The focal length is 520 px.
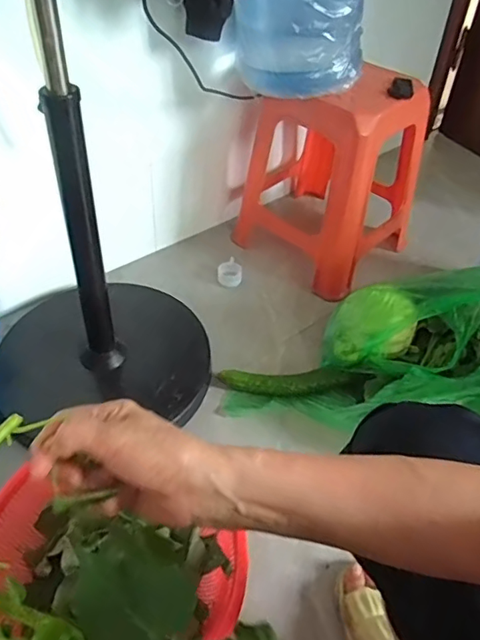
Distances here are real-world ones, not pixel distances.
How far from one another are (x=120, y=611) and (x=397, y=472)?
191 millimetres

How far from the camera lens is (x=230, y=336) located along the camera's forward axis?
107.6 cm

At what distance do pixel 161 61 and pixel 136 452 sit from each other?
0.846 m

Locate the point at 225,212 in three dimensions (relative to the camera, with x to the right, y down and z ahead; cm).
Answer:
(-4.0, -29.1, 136.9)

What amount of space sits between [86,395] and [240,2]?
75.1cm

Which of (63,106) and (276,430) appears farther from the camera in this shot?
(276,430)

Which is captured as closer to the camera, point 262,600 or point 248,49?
point 262,600

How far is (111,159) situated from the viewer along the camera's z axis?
107.3cm

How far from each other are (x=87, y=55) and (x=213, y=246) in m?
0.586

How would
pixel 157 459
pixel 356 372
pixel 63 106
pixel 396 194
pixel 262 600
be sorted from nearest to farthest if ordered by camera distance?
pixel 157 459
pixel 63 106
pixel 262 600
pixel 356 372
pixel 396 194

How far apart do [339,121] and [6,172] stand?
0.644m

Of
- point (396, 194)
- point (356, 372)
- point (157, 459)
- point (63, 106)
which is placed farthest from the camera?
point (396, 194)

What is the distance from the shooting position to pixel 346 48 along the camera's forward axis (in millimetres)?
906

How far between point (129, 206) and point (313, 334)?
502mm

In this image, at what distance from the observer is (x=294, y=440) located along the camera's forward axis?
37.65 inches

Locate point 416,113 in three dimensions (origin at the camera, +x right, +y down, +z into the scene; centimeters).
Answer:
(35.8, -42.2, 102.8)

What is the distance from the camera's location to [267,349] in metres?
1.084

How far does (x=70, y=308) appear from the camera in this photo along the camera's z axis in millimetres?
1019

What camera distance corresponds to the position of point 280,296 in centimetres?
118.1

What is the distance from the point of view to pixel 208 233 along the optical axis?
1.410 metres

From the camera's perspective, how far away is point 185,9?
85.2 cm

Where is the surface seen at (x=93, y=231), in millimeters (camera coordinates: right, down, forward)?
(-232, -141, 804)
